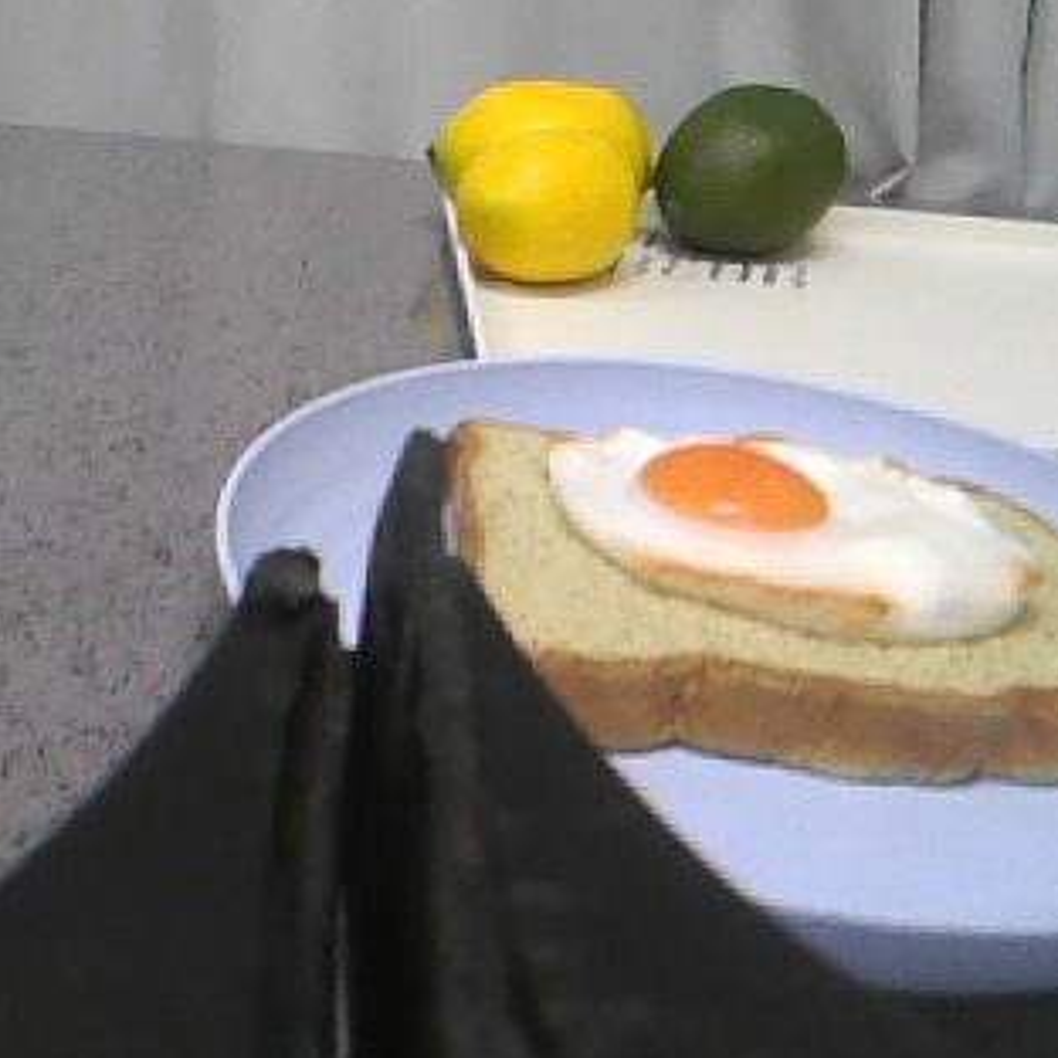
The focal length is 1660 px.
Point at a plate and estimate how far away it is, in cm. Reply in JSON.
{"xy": [981, 886], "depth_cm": 29.0}
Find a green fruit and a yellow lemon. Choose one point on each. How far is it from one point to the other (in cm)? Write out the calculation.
Green fruit: pixel (751, 167), depth ≈ 63.8 cm
Yellow lemon: pixel (547, 198), depth ≈ 58.1 cm
Difference across the image ≈ 8.5 cm
Depth difference = 63.8 − 58.1 = 5.7 cm
Total distance = √(difference across the image² + depth difference²) = √(8.5² + 5.7²) = 10.2 cm
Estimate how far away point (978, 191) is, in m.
0.815
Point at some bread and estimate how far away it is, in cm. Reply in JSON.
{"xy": [1042, 700], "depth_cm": 31.5}
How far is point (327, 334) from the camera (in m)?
0.543
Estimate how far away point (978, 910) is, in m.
0.283
